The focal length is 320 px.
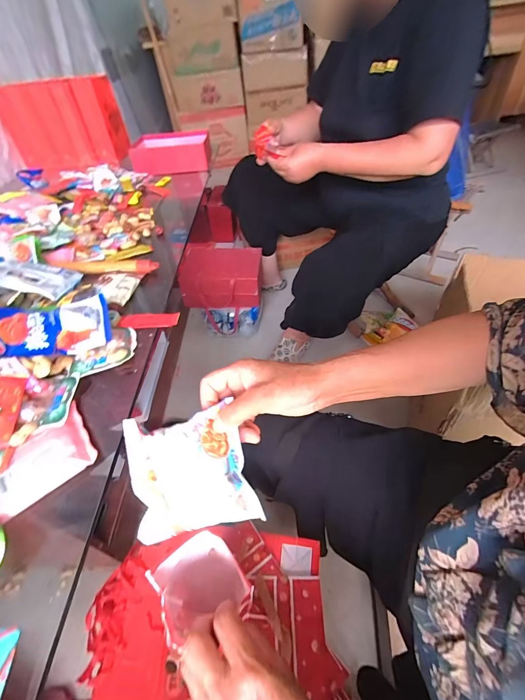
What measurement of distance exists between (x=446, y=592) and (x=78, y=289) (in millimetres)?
688

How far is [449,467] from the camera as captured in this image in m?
0.39

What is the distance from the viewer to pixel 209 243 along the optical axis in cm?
174.5

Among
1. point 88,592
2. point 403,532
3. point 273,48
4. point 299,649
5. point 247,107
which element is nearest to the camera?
point 403,532

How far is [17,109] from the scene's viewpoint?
120.5cm

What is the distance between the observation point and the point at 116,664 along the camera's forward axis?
443 mm

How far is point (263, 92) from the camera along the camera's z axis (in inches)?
82.31

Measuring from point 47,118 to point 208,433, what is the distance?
1.53 metres

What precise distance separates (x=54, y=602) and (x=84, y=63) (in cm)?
245.6

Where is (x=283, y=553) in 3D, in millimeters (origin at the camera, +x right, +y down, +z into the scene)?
(34, 332, 525)

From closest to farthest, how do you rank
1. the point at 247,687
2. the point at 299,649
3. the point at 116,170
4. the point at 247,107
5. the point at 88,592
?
the point at 247,687 → the point at 299,649 → the point at 88,592 → the point at 116,170 → the point at 247,107

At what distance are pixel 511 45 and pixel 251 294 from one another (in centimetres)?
185.1

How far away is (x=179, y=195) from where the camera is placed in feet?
4.16

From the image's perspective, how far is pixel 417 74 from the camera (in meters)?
0.66

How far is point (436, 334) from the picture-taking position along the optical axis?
1.141ft

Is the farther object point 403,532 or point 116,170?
point 116,170

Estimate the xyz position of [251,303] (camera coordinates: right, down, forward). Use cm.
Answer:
(-3.6, -15.8, 109.5)

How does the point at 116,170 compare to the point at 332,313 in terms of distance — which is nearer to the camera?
the point at 332,313

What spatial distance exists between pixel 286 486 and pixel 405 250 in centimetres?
68.0

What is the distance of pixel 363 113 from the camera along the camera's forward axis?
753 millimetres

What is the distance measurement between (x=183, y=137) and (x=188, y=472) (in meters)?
1.30

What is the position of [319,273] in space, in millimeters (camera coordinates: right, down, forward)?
(142, -190, 802)
